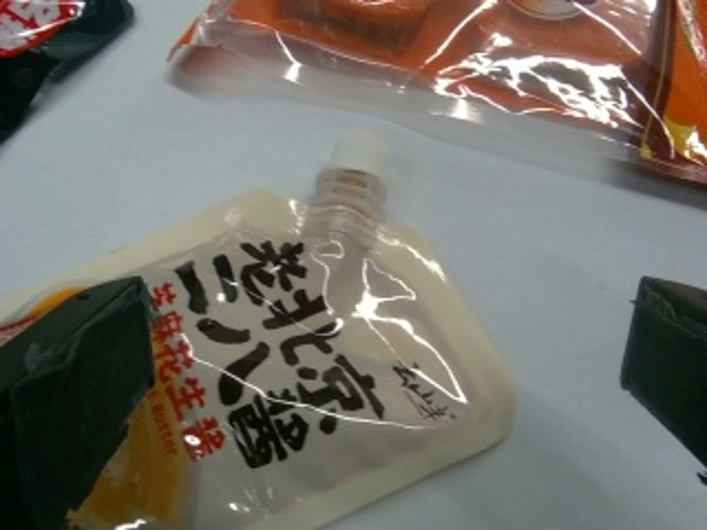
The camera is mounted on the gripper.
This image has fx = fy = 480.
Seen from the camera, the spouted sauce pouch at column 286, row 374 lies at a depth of 0.114 metres.
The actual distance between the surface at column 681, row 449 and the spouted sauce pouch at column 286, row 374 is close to 0.098 metres.
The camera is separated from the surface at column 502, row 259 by 0.144 metres.
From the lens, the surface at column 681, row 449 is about 0.118 metres away.
